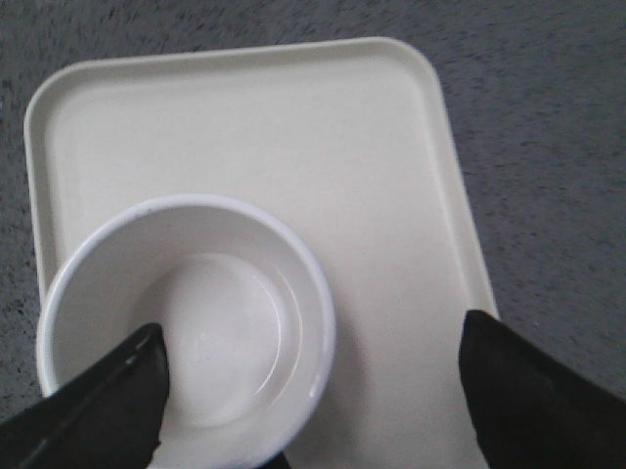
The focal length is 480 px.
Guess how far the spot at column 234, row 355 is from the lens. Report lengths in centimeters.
23.7 cm

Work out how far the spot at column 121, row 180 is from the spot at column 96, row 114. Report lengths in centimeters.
3.8 cm

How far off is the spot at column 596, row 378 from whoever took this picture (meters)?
0.265 m

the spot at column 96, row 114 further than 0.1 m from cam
yes

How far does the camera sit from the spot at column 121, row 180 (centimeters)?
24.9 cm

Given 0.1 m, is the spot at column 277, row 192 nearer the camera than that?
no

